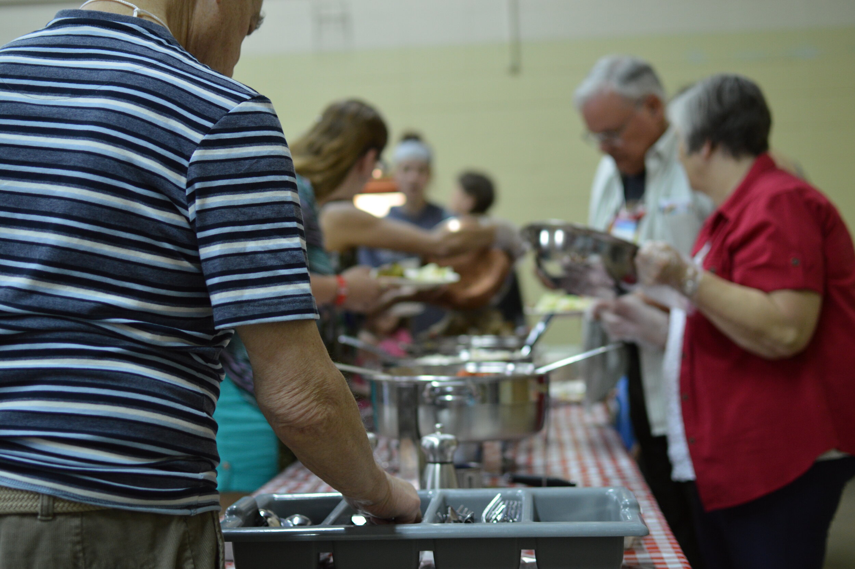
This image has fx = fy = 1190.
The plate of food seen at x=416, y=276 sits 10.6 feet from the camera.
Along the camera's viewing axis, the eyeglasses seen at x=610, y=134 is 9.0 feet out.
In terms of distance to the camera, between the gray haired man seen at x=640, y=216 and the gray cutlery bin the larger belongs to the gray haired man.
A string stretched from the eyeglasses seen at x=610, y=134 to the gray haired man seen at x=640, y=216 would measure 0.7 feet.
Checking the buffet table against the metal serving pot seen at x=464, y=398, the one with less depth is the metal serving pot.
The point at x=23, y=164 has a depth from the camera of 4.6 feet.
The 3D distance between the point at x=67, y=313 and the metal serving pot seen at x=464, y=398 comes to 2.4 feet.
